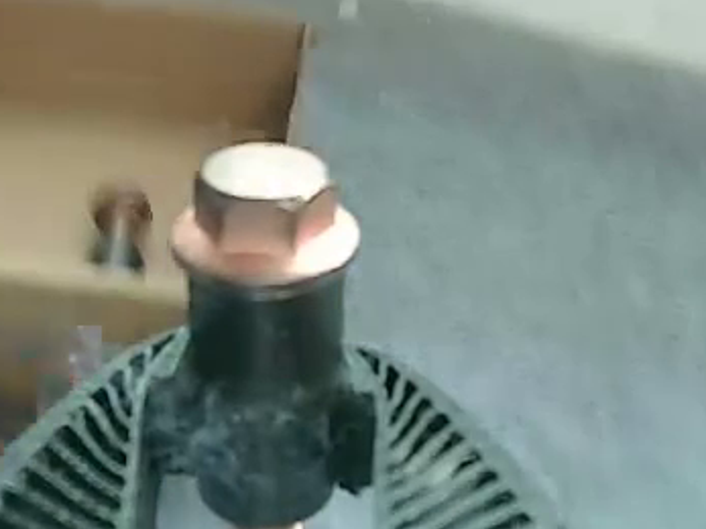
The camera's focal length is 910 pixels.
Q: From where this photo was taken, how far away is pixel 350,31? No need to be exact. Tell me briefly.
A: Roughly 0.45 m.
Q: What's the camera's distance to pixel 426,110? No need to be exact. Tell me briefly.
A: Maybe 0.40 m.
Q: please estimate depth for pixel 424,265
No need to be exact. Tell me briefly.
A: I'd say 0.33 m.
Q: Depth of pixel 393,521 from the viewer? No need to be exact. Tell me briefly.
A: 0.09 m from the camera.
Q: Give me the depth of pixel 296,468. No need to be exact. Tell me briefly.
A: It's 0.11 m away.
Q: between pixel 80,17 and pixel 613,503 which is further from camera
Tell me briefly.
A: Farther: pixel 80,17
